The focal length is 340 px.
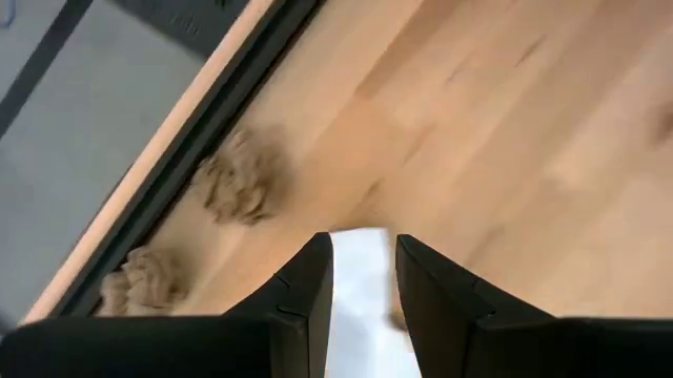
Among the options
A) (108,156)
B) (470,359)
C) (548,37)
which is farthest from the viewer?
(108,156)

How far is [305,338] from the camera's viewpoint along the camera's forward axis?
0.187 ft

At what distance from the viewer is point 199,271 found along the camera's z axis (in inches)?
9.58

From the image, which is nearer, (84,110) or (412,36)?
(412,36)

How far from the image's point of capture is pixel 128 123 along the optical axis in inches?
41.92

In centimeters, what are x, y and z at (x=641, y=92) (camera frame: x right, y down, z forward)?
(19.5, -6.4, 21.7)

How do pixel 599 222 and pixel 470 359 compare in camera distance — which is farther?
pixel 599 222

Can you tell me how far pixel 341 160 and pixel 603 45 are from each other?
0.609 ft

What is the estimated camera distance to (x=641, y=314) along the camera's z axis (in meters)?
0.22

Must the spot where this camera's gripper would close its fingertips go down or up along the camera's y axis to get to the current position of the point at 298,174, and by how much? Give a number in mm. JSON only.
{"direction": "up", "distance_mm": 31}

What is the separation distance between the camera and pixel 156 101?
1.06 metres

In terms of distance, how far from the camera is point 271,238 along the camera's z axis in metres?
0.24

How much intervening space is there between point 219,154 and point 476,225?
0.18 m

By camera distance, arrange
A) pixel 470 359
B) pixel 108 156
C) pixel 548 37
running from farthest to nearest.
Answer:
1. pixel 108 156
2. pixel 548 37
3. pixel 470 359

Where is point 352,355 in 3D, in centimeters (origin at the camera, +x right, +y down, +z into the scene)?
(0.9, 11.3, 23.5)

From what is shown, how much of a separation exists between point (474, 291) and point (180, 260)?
228 millimetres

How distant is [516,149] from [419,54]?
0.299 ft

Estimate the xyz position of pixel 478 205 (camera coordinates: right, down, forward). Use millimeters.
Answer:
(93, 9, 227)

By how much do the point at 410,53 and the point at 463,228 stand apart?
0.404ft

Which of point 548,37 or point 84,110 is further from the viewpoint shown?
point 84,110

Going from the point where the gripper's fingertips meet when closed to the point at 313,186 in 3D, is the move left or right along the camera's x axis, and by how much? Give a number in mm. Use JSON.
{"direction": "left", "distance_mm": 28}

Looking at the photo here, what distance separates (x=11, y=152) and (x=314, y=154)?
1.37 m

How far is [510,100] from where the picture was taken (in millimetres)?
224

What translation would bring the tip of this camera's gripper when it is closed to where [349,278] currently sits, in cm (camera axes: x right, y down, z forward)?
(-0.3, 4.0, 12.1)

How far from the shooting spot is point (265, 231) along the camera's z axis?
0.24m

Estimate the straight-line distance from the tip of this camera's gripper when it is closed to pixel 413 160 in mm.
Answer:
133

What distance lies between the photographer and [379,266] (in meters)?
0.23
